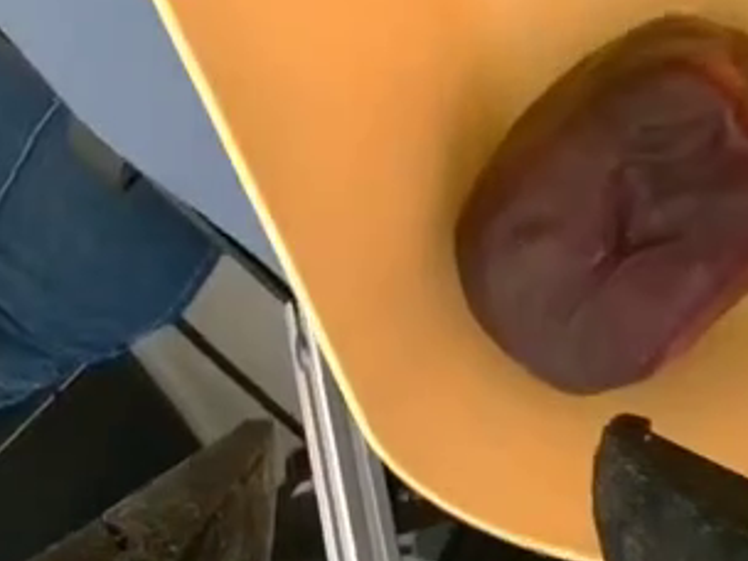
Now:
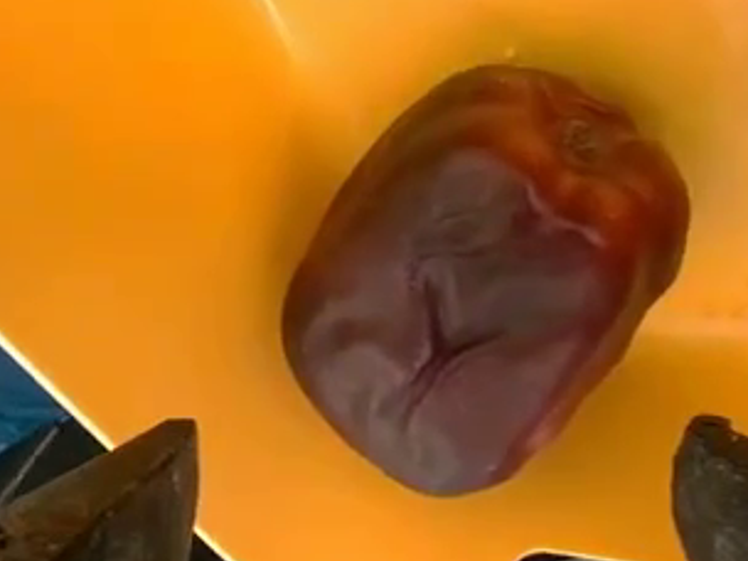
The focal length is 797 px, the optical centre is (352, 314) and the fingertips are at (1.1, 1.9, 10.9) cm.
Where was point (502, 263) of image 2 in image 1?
[693, 174]
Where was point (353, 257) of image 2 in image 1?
[550, 161]
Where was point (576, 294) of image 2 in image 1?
out of view
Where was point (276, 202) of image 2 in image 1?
[456, 129]
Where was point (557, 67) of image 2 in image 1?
[734, 25]
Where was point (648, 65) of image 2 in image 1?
out of view
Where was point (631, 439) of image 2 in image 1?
[726, 376]
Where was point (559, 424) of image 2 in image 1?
[701, 335]
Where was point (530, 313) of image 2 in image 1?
[709, 220]
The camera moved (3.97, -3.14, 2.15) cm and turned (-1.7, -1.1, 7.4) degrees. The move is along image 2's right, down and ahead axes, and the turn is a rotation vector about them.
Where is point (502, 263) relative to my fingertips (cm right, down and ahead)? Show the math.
Same point in image 1: (693, 174)
Lens distortion: small
With the camera's turn undone = (693, 174) rotated by (1.7, 1.1, -7.4) degrees = (691, 104)
Disparity in x = 691 - 502 = 189 px
Pixels from centre = 691 - 352 = 339 px
Depth = (focal length · move right - pixels from centre · move ahead) / disparity = (797 · 3.97 - 339 · 2.15) / 189 = (3164.09 - 728.85) / 189 = 2435.24 / 189 = 12.9 cm
Right of the camera = (x - centre x) · depth / focal length = (502 - 352) · 12.9 / 797 = 2.4 cm
Down from the camera = (y - centre y) · depth / focal length = (263 - 314) · 12.9 / 797 = -0.8 cm
Offset = (right, down, depth) - fingertips = (2.4, -0.8, 12.9) - (1.1, 1.9, 10.9) = (1.3, -2.7, 2.0) cm
Between the fingers? no
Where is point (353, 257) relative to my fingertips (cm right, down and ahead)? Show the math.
Same point in image 1: (550, 161)
Lens distortion: small
With the camera's turn undone = (550, 161) rotated by (1.7, 1.1, -7.4) degrees = (544, 110)
Disparity in x = 544 - 353 = 191 px
Pixels from centre = 544 - 352 = 192 px
Depth = (focal length · move right - pixels from centre · move ahead) / disparity = (797 · 3.97 - 192 · 2.15) / 191 = (3164.09 - 412.8) / 191 = 2751.29 / 191 = 14.4 cm
Right of the camera = (x - centre x) · depth / focal length = (353 - 352) · 14.4 / 797 = 0.0 cm
Down from the camera = (y - centre y) · depth / focal length = (257 - 314) · 14.4 / 797 = -1.0 cm
Offset = (right, down, depth) - fingertips = (0.0, -1.0, 14.4) - (1.1, 1.9, 10.9) = (-1.1, -2.9, 3.5) cm
Between the fingers? no
